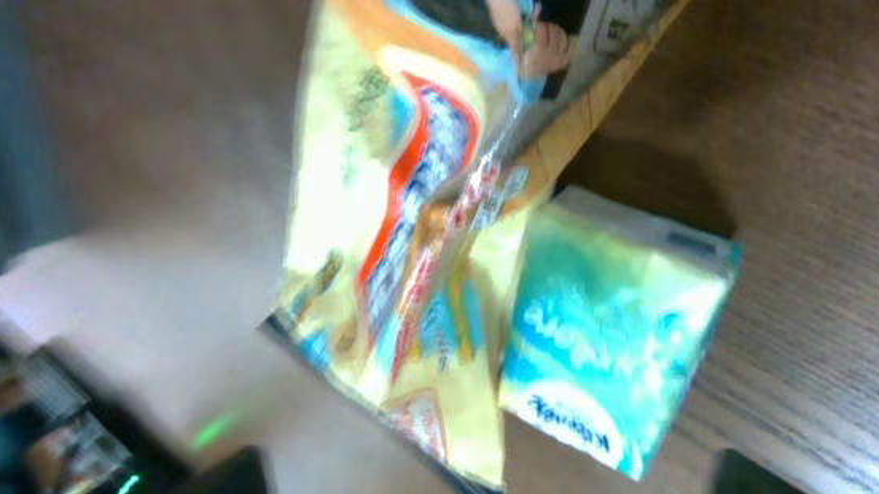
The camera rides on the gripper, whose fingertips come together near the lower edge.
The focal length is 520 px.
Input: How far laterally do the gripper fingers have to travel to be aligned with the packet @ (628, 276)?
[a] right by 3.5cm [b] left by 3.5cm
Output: a
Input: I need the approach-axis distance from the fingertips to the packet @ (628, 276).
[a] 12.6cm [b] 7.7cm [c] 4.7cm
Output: c
